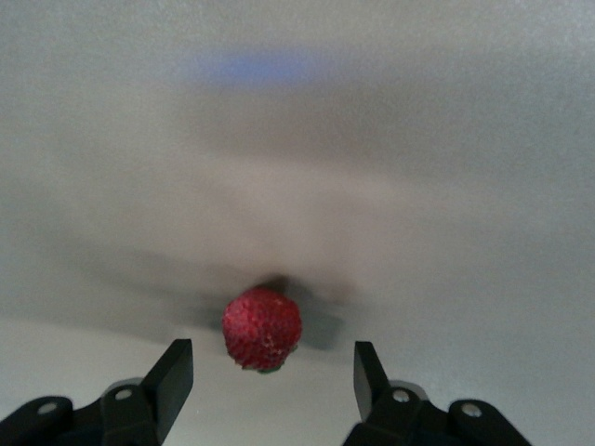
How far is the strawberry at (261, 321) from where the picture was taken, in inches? 5.1
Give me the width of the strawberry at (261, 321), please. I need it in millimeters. 30
